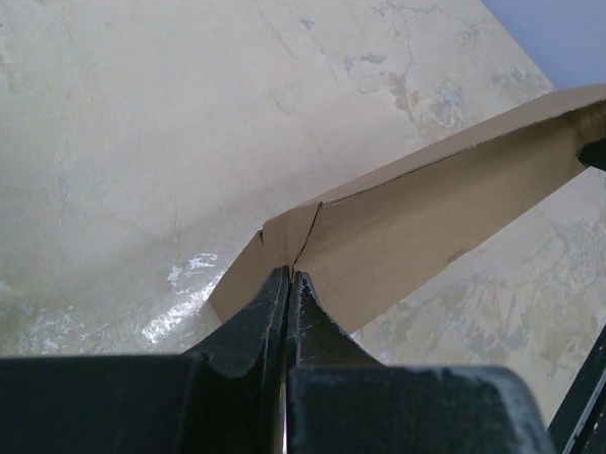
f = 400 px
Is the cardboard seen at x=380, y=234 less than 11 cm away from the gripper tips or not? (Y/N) Y
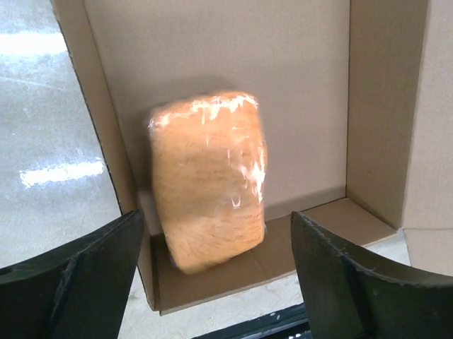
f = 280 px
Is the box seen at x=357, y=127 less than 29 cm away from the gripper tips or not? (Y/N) Y
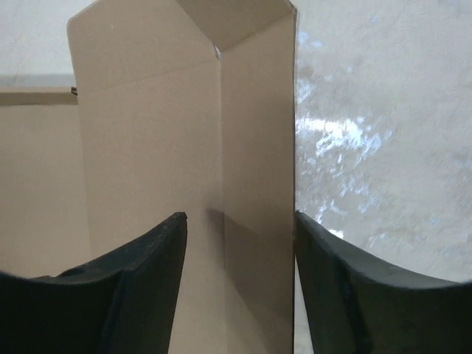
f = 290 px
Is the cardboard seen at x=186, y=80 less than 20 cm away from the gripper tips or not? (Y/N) Y
